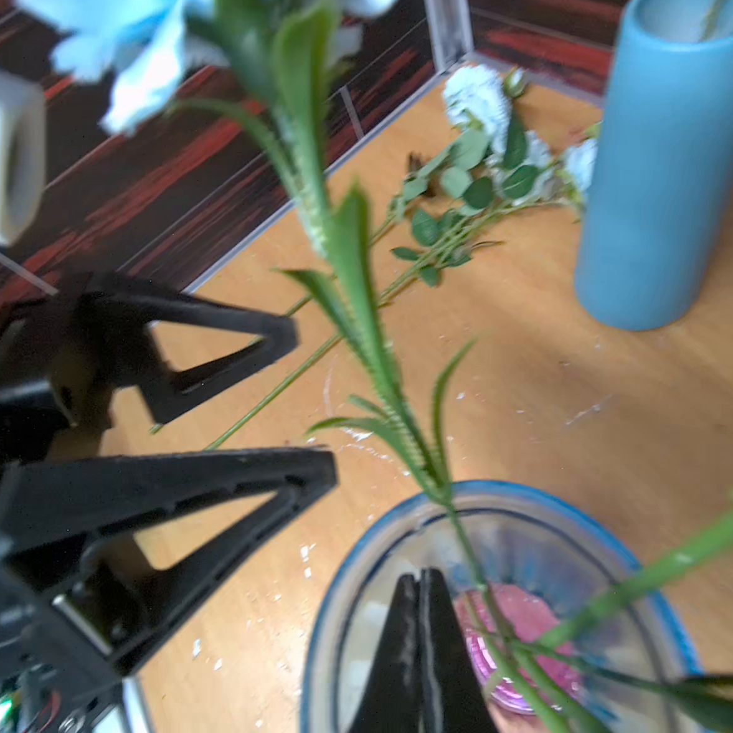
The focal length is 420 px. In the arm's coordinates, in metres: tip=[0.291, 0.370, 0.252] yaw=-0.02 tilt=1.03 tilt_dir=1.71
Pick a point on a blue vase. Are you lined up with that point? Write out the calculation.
Blue vase: at (685, 98)
Where the gripper would land if lowered straight down: (495, 619)
Offset right in the picture ≈ 0.133 m
Offset up in the picture ≈ 0.215 m
Picture right, in the arm's axes = (cos(yaw), sin(yaw)) = (cos(-0.02), sin(-0.02)) = (1.000, -0.020)
Picture up, in the arm's axes = (-sin(yaw), cos(yaw)) = (0.020, 1.000)
Move = offset right * picture right + offset up * picture up = 0.133 * (1.000, -0.020) + 0.215 * (0.020, 1.000) = (0.137, 0.212) m
Goal = tip + move = (0.291, 0.370) + (0.137, 0.212) = (0.428, 0.582) m
Length of the move = sqrt(0.137^2 + 0.212^2) = 0.252 m
Lined up (within 0.02 m)? 0.252 >= 0.02, so no
